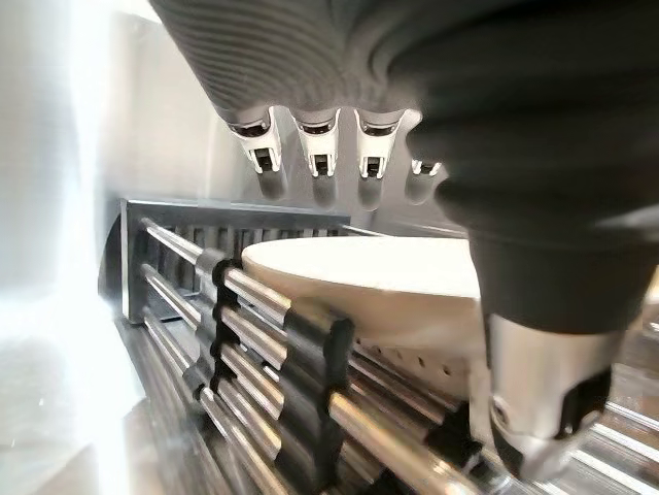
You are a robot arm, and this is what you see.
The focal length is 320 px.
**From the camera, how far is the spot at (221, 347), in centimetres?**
17 cm

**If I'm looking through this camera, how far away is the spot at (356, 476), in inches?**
5 in

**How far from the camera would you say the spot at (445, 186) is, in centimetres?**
7 cm

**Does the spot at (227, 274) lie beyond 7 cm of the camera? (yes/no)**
yes

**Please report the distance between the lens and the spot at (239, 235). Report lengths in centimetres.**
40 cm

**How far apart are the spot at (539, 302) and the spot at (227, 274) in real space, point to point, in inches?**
5 in

